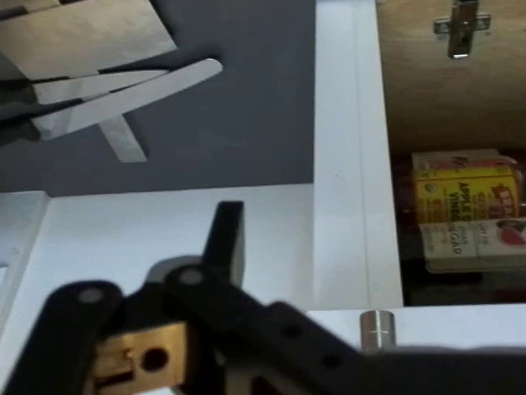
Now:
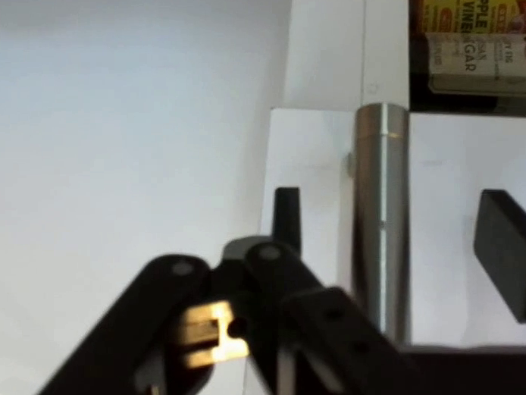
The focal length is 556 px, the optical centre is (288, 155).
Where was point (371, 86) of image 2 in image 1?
[374, 286]
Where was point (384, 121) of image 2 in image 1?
[378, 323]
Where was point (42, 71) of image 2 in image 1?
[108, 268]
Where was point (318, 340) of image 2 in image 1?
on the gripper
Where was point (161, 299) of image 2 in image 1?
on the gripper
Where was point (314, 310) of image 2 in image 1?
on the gripper
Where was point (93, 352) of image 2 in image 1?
on the gripper
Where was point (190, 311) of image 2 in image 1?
on the gripper
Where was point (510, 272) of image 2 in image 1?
on the gripper
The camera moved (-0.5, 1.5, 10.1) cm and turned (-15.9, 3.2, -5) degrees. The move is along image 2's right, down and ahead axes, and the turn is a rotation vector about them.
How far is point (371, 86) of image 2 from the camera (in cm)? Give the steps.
Same point in image 1: (374, 286)
Lens distortion: small
With the camera's turn undone = (374, 286) rotated by (15.9, -3.2, 5) degrees = (336, 135)
Shift in y = 135 - 86 = 49 px
Pixels from centre = 135 - 155 = -20 px
Depth = (focal length * move down - pixels from centre * move ahead) / shift = (556 * 1.5 - (-20) * 10.1) / 49 = (834 - (-202)) / 49 = 1036 / 49 = 21.1 cm
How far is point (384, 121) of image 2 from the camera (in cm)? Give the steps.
Same point in image 1: (378, 323)
Lens distortion: small
With the camera's turn undone = (378, 323) rotated by (15.9, -3.2, 5) degrees = (335, 169)
Shift in x = 335 - 384 = -49 px
Pixels from centre = 335 - 288 = 47 px
Depth = (focal length * move right - pixels from centre * move ahead) / shift = (556 * (-0.5) - 47 * 10.1) / (-49) = (-278 - 474.7) / (-49) = -752.7 / (-49) = 15.4 cm
